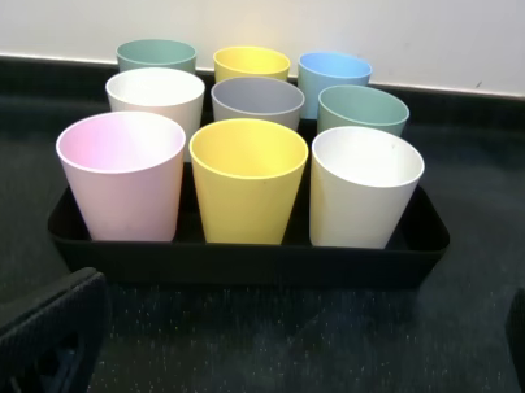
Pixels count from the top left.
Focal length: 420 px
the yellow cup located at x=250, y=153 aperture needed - 6.2 cm
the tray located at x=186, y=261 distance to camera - 26.6 cm
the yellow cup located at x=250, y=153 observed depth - 29.4 cm
